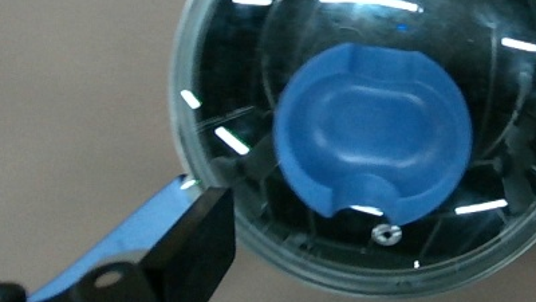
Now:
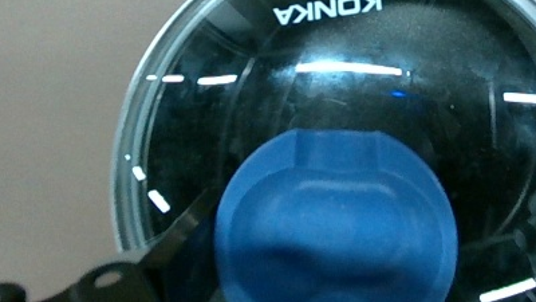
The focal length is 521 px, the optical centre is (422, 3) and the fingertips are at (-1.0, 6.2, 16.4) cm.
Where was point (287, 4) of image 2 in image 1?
out of view
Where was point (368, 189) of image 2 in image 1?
[400, 97]
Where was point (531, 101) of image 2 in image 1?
[534, 44]
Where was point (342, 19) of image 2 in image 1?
out of view
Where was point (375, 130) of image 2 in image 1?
[414, 50]
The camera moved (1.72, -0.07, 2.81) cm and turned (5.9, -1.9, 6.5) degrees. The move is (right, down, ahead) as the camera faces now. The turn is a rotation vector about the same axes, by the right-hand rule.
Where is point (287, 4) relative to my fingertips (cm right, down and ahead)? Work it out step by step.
Match in image 1: out of view, so can't triangulate
Estimated depth ≈ 18.1 cm
Right of the camera = (x − centre x) × depth / focal length = (287 − 422) × 18.1 / 521 = -4.7 cm
Down from the camera = (y − centre y) × depth / focal length = (4 − 3) × 18.1 / 521 = 0.0 cm
Offset = (right, down, depth) − fingertips = (-4.7, 0.0, 18.1) − (-1.0, 6.2, 16.4) = (-3.7, -6.2, 1.7) cm
Is that point where the fingertips would close? no
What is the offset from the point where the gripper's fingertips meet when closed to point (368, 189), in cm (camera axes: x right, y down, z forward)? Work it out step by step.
Match in image 1: (400, 97)
Lens distortion: small
With the camera's turn undone = (400, 97) rotated by (-5.9, 1.9, -6.5) degrees = (431, 154)
Disparity in x = 431 − 368 = 63 px
Pixels from centre = 431 − 422 = 9 px
Depth = (focal length × move right − pixels from centre × move ahead) / disparity = (521 × 1.72 − 9 × 2.81) / 63 = (896.12 − 25.29) / 63 = 870.83 / 63 = 13.8 cm
Right of the camera = (x − centre x) × depth / focal length = (368 − 422) × 13.8 / 521 = -1.4 cm
Down from the camera = (y − centre y) × depth / focal length = (189 − 3) × 13.8 / 521 = 4.9 cm
Offset = (right, down, depth) − fingertips = (-1.4, 4.9, 13.8) − (-1.0, 6.2, 16.4) = (-0.4, -1.3, -2.6) cm
Is that point where the fingertips would close? maybe
